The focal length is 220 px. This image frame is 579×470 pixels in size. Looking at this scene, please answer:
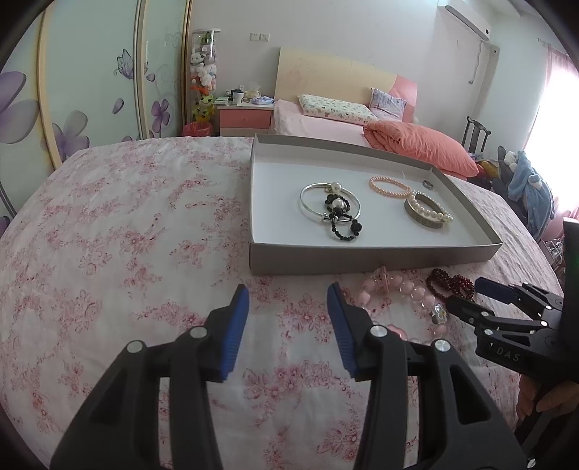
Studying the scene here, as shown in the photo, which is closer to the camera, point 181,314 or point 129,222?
point 181,314

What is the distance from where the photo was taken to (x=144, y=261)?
15.6cm

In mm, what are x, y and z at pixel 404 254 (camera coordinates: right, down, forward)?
(95, 15, 165)

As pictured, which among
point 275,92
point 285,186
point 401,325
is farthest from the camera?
point 275,92

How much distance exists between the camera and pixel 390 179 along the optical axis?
30.8 centimetres

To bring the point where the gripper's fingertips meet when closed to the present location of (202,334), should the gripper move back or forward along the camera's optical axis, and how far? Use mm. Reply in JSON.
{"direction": "back", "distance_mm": 57}

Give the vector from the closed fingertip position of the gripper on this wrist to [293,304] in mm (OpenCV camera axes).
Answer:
(4, 14, 23)

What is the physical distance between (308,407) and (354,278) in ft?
0.36

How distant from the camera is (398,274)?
184 millimetres

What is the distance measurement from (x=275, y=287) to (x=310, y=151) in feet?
0.72

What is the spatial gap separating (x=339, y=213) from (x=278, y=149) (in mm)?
142

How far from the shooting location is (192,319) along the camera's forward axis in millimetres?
133

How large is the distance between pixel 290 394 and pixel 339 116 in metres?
1.83

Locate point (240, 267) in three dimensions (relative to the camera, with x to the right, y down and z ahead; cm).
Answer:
(-3.8, 2.5, 17.0)

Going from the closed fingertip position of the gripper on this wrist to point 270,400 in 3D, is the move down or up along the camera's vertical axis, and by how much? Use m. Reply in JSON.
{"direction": "down", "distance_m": 0.062}

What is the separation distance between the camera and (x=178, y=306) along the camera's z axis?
0.14 meters

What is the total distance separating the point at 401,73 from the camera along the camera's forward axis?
165.5 centimetres

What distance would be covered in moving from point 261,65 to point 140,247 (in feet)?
7.02

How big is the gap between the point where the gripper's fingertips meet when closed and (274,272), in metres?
0.04

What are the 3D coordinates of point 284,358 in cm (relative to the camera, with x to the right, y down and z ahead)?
(-0.2, 7.7, 12.4)

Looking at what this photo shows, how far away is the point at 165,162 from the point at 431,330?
1.214 ft

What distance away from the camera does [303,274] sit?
16.9cm

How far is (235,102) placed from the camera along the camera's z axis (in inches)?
62.90

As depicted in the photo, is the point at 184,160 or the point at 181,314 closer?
the point at 181,314

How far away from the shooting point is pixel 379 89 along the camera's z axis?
173.9 cm

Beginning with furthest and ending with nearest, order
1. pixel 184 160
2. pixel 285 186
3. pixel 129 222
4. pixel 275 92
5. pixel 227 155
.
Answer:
1. pixel 275 92
2. pixel 227 155
3. pixel 184 160
4. pixel 285 186
5. pixel 129 222
